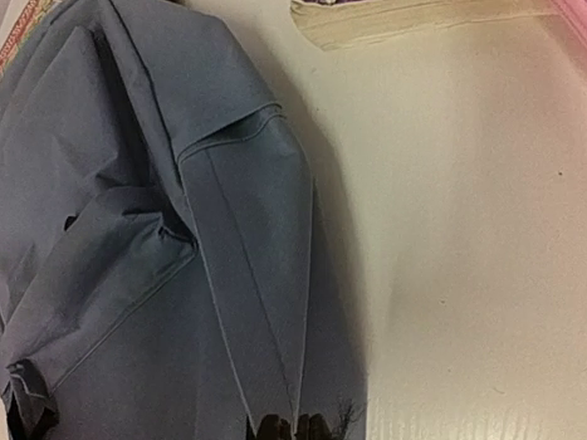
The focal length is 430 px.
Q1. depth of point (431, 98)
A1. About 18.7 centimeters

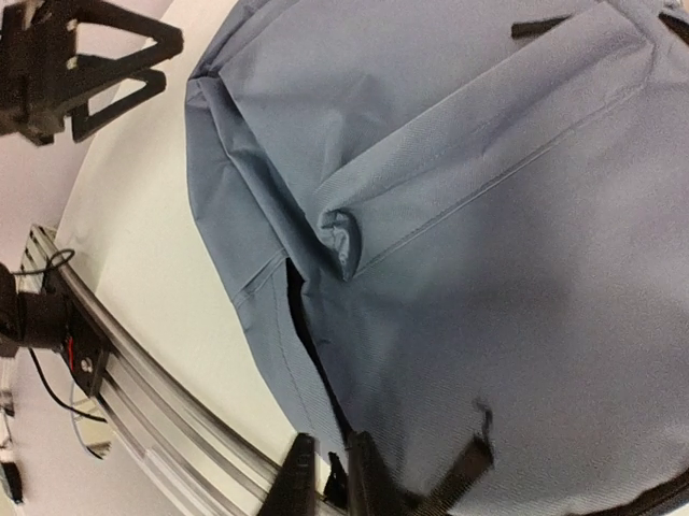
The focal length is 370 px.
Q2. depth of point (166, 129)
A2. About 34.7 centimeters

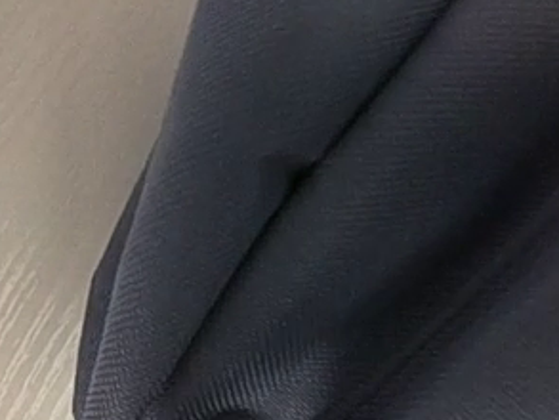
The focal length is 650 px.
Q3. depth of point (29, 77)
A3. About 16.8 centimeters

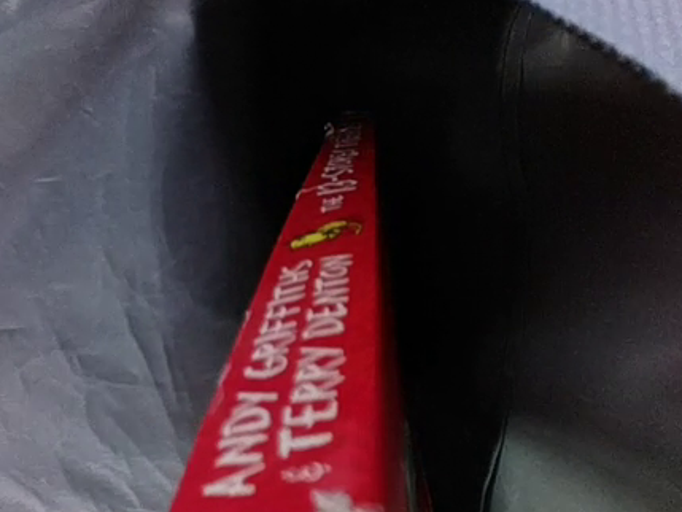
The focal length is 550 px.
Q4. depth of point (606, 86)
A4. About 12.8 centimeters

